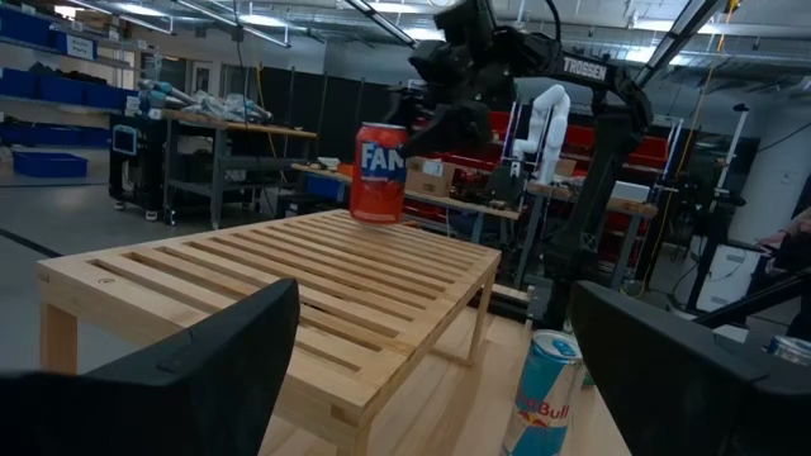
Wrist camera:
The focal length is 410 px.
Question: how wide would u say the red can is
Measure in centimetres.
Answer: 6.3cm

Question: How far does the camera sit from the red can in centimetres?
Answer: 50.2cm

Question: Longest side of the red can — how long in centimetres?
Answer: 12.2cm

